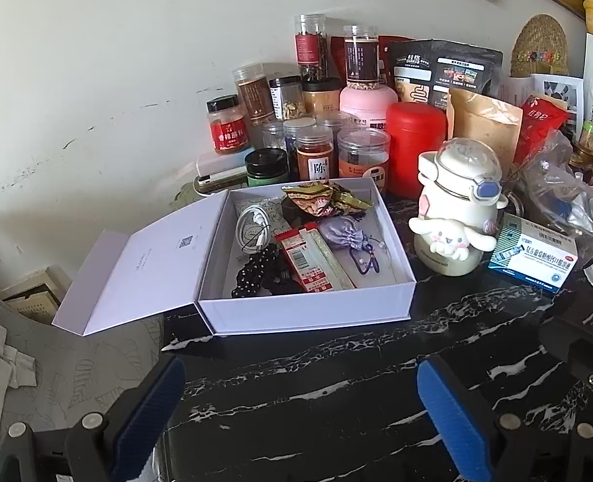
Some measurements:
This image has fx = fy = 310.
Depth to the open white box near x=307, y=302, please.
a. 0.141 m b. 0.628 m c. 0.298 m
c.
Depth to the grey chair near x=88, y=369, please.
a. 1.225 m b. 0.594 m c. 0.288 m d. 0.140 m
b.
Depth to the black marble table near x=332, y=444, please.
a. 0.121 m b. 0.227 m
b.
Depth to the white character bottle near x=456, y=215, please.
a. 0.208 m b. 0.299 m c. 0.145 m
b.
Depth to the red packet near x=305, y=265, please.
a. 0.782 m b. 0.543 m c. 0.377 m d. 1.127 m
c.
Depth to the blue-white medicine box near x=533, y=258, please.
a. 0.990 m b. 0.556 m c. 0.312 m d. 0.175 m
c.
